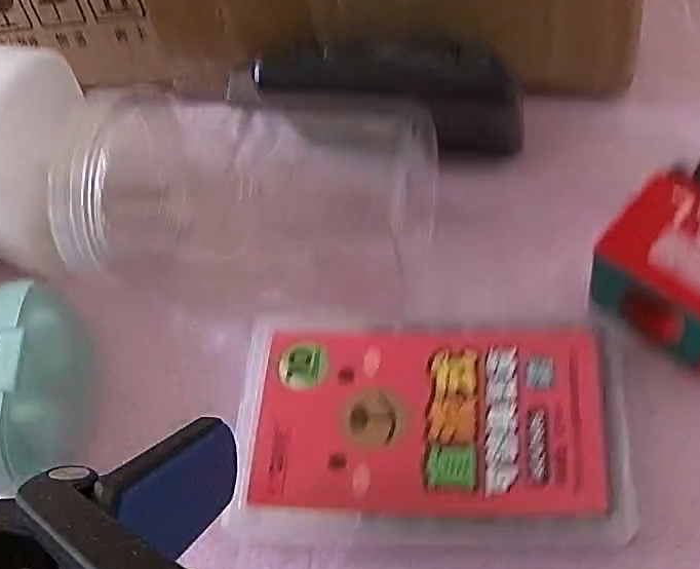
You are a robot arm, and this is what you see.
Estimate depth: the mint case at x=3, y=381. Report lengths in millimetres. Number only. 178
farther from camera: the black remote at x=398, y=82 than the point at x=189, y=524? Yes
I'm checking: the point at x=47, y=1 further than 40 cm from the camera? No
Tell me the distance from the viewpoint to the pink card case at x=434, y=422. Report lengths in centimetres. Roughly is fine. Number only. 17
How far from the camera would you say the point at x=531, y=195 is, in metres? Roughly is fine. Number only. 0.21
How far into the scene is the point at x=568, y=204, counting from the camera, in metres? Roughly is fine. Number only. 0.21
